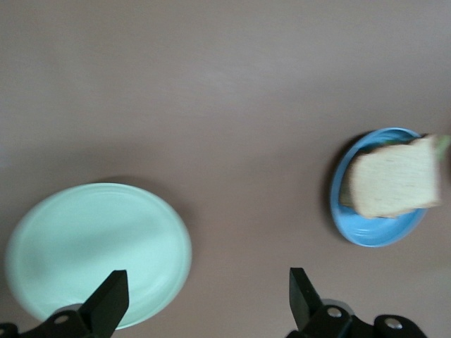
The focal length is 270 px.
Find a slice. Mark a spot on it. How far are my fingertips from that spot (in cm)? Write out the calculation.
Where the fingertips would meet: pixel (210, 275), depth ≈ 16.4 cm
Slice: pixel (390, 181), depth ≈ 41.0 cm
Ahead = object depth − fingertip depth = 41.0 − 16.4 = 24.6 cm
Right of the fingertips ≈ 25.7 cm
Down from the fingertips ≈ -4.8 cm
Distance = √(ahead² + right² + down²) = √(24.6² + 25.7² + (-4.8)²) = 35.9 cm
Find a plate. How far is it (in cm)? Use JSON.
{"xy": [91, 230], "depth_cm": 33.9}
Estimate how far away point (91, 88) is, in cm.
31.4
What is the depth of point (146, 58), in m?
0.324
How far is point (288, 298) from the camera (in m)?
0.457
